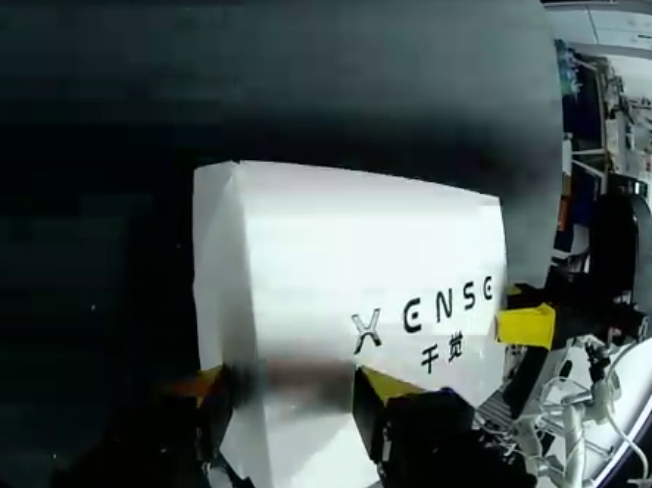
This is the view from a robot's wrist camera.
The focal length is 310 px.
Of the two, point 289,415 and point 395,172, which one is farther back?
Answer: point 395,172
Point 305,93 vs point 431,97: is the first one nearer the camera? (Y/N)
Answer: Y
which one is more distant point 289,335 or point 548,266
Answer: point 548,266
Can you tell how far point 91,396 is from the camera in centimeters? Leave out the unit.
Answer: 10.2
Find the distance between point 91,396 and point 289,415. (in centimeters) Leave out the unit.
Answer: 9.9
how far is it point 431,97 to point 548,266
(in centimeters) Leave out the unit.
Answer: 53.5
